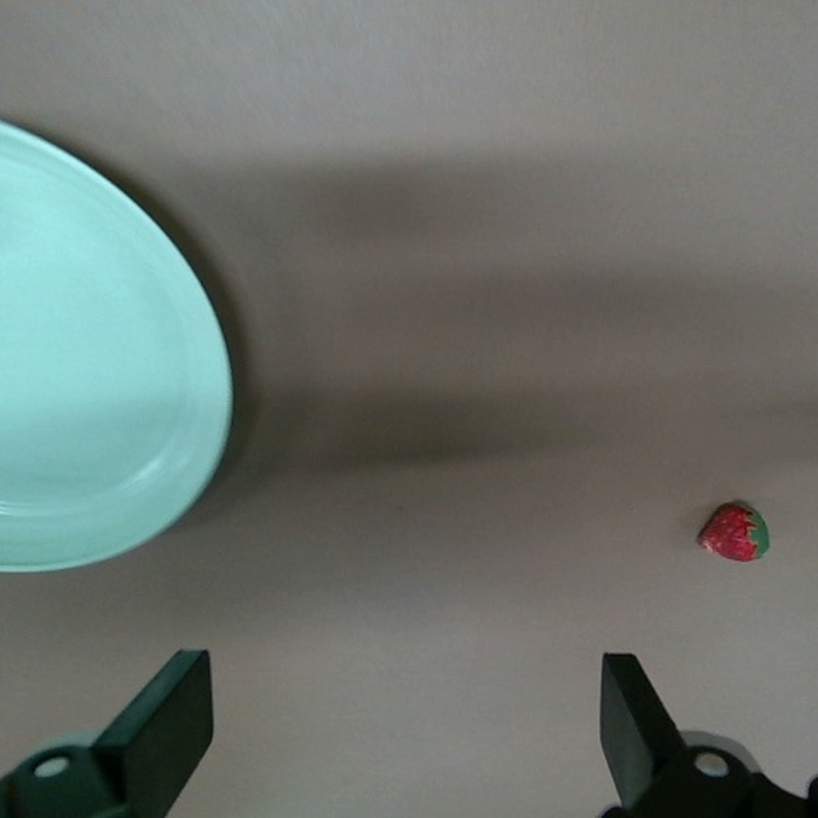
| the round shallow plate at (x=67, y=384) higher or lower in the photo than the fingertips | Higher |
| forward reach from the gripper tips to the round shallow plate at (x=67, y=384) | 0.135 metres |
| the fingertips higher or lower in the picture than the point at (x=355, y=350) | Lower |
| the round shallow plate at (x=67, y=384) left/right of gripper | Left |
